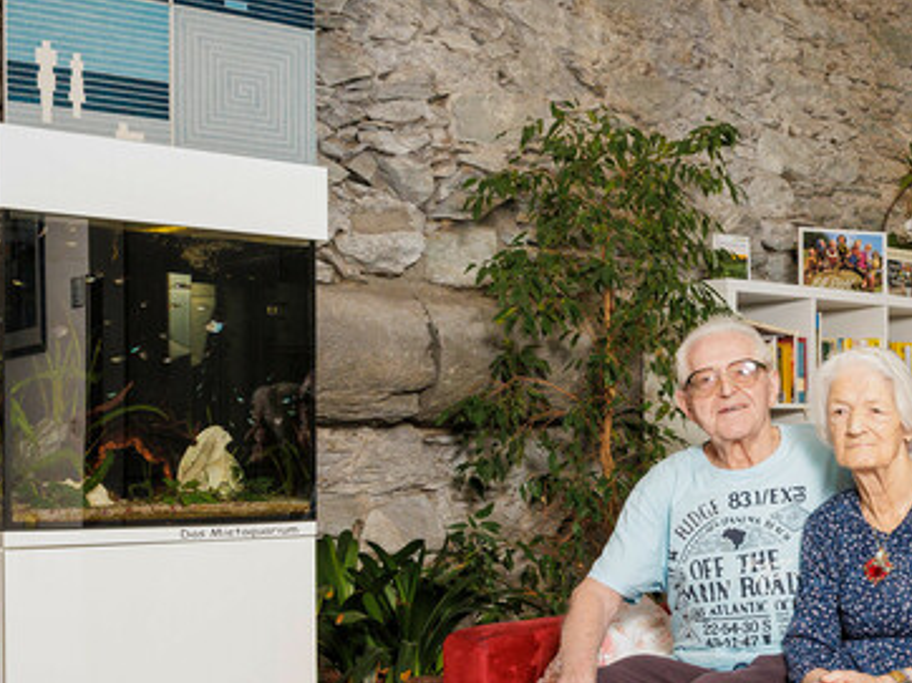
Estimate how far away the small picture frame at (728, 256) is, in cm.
484.2
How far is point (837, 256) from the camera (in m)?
5.301
